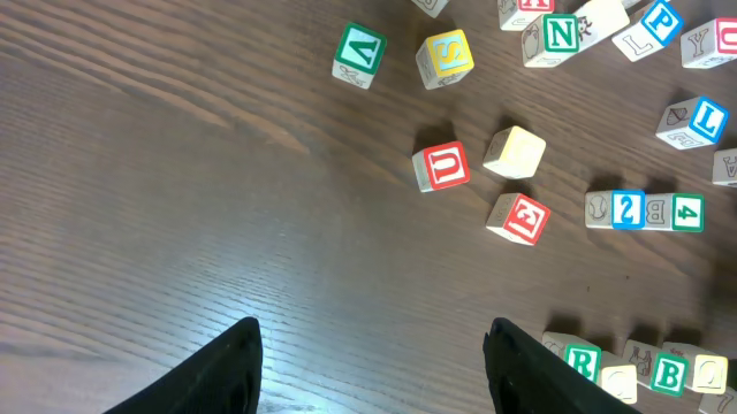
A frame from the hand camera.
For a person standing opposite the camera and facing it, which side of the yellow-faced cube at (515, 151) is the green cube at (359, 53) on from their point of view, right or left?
right
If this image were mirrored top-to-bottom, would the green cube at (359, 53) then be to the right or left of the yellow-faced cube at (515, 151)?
left
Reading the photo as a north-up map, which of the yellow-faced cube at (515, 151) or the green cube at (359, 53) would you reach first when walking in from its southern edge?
the yellow-faced cube
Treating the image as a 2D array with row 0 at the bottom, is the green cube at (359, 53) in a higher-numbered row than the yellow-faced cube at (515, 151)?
yes
